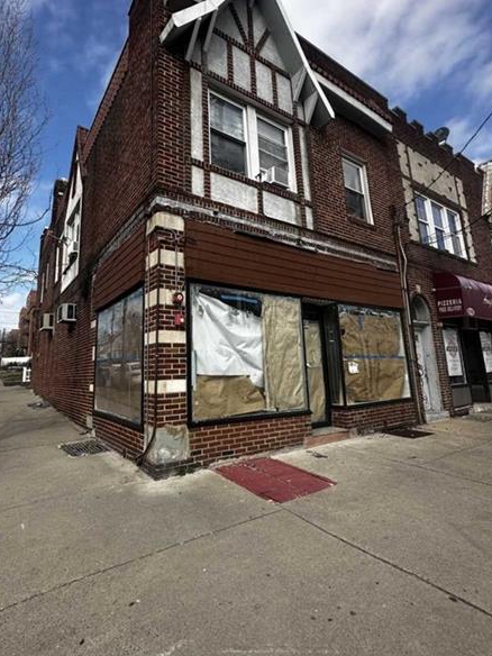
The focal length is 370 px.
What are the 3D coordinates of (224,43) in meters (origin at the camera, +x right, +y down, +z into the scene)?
(-0.45, -5.75, 7.16)

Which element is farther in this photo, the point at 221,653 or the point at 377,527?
the point at 377,527

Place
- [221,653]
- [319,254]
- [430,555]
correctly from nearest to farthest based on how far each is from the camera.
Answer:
[221,653]
[430,555]
[319,254]

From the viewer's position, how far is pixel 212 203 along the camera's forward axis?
633cm

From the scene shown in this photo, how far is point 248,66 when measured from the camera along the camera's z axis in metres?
7.52

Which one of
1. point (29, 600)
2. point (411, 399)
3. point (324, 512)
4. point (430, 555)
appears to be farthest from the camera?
point (411, 399)

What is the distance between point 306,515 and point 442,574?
4.36 feet

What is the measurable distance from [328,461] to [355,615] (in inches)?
143

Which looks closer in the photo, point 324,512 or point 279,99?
point 324,512

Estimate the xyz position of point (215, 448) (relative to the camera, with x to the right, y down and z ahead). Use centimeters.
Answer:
(-49, 180, 575)

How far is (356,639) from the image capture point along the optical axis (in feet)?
7.64

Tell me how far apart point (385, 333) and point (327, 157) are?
439 centimetres

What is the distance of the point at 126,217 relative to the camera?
691 cm

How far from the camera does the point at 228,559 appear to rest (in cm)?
317

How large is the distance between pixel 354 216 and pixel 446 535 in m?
7.36

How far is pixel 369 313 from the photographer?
29.2 ft

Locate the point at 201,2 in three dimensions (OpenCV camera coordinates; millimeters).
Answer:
(-794, -5793, 6252)

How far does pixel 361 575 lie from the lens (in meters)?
2.97

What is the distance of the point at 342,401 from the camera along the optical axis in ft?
26.5

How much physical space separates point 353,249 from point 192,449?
5.89 metres

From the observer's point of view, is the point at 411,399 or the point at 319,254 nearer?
the point at 319,254

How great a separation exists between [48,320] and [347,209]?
11.1 metres

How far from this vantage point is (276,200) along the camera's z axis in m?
7.44
